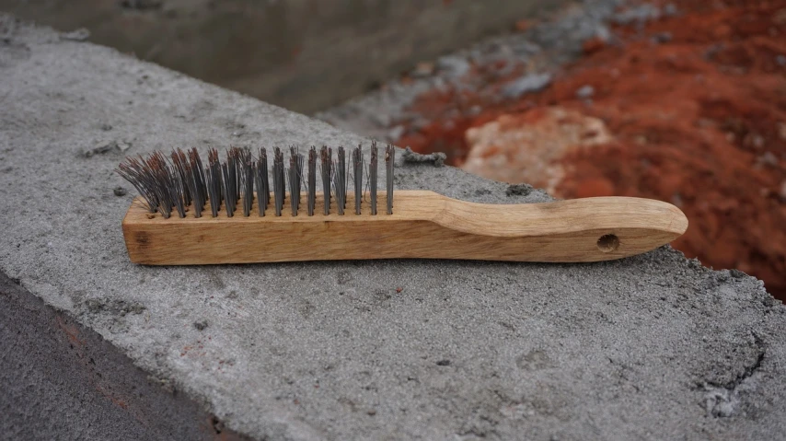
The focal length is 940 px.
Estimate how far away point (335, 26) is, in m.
1.018
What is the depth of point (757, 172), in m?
0.822
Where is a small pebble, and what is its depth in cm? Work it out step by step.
Location: (526, 85)
Edge pixels: (502, 92), (550, 77)
Apparent size = sqrt((550 - 502)^2 + (92 - 77)^2) = 50 px
True size: about 5.8 cm
Distance = focal length * true size / apparent size = 940 * 5.8 / 50 = 109.0 cm
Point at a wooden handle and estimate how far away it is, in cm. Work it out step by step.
Location: (408, 232)
Edge pixels: (127, 237), (684, 227)
Apparent size = sqrt((684 - 127)^2 + (237 - 227)^2) = 557 px
True size: about 28.6 cm
Distance = focal length * true size / apparent size = 940 * 28.6 / 557 = 48.3 cm
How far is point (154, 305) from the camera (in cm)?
47.1
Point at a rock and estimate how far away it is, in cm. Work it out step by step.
Location: (531, 145)
Edge pixels: (461, 166), (606, 129)
Apparent size = sqrt((606 - 461)^2 + (166 - 129)^2) = 150 px
True size: about 14.2 cm
Distance = focal length * true size / apparent size = 940 * 14.2 / 150 = 89.0 cm
